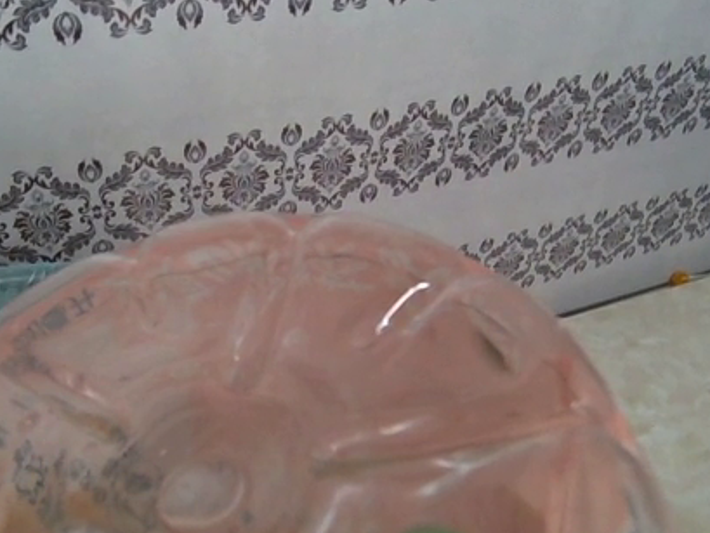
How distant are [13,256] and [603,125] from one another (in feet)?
1.41

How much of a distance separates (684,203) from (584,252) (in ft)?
0.36

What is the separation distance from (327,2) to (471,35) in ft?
0.34

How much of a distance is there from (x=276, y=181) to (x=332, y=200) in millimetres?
48

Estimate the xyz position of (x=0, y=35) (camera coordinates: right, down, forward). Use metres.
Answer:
(-0.161, -0.105, 0.294)

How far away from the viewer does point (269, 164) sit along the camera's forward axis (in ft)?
1.36

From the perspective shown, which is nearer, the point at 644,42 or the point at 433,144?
the point at 433,144

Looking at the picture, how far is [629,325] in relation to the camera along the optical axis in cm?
66.0

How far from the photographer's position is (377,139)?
17.43 inches

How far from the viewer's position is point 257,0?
0.35m

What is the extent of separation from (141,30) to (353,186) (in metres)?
0.18

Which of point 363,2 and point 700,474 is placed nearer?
point 363,2

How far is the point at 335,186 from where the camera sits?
451mm

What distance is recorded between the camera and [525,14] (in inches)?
17.17

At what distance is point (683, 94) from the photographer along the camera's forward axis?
1.842ft

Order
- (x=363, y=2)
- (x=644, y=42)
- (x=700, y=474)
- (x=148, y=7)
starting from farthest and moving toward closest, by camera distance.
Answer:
1. (x=700, y=474)
2. (x=644, y=42)
3. (x=363, y=2)
4. (x=148, y=7)

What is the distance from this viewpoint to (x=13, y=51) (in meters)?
0.30

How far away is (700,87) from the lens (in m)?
0.56

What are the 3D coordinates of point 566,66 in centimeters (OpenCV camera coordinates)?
(14.1, -13.5, 48.3)

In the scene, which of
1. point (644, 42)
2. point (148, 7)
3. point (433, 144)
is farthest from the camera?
point (644, 42)

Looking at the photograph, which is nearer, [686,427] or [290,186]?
[290,186]

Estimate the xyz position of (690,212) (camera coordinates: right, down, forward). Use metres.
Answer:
(0.311, -0.050, 0.681)

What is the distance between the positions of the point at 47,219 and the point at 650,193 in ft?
1.65
